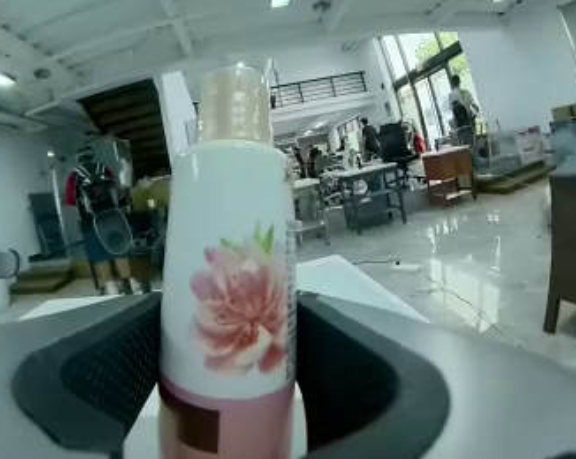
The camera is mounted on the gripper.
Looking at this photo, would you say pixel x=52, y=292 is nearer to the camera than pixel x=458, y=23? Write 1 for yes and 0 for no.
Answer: 1
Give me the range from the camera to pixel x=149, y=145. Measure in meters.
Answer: ~3.73 m
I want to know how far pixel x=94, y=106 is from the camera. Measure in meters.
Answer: ~3.05 m
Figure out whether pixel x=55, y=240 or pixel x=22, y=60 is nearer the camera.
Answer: pixel x=22, y=60
